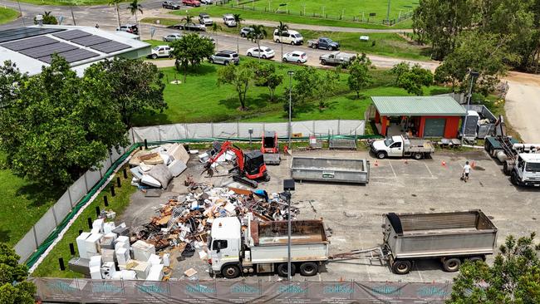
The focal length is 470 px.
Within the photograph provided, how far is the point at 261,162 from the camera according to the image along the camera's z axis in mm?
34562

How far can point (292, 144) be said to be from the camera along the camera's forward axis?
41.3 metres

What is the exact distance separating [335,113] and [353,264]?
2374cm

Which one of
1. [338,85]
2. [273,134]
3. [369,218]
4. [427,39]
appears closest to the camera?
[369,218]

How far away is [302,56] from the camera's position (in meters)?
63.2

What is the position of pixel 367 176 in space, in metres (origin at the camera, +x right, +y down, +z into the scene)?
(7.20, 1.81, 34.41)

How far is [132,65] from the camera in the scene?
41031mm

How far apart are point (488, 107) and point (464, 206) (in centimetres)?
2205

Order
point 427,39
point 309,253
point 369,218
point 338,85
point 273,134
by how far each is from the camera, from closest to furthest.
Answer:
1. point 309,253
2. point 369,218
3. point 273,134
4. point 338,85
5. point 427,39

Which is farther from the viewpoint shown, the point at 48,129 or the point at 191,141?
the point at 191,141

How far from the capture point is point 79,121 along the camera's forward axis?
3183 centimetres

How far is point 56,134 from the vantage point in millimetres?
30234

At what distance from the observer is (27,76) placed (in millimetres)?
35219

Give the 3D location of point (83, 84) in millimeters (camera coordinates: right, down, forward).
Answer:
(-13091, -4752, 32750)

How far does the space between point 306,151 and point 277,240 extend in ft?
49.4

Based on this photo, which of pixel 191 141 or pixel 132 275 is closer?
pixel 132 275

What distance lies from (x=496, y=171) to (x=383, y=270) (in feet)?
54.4

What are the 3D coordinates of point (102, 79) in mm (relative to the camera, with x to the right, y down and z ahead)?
(-12288, -5336, 34250)

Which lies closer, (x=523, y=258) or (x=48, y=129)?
(x=523, y=258)

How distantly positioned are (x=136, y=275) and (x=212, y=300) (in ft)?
15.7

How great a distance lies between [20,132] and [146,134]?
1192cm

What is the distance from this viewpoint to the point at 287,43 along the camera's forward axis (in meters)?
74.1

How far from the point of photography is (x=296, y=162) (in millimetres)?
35844
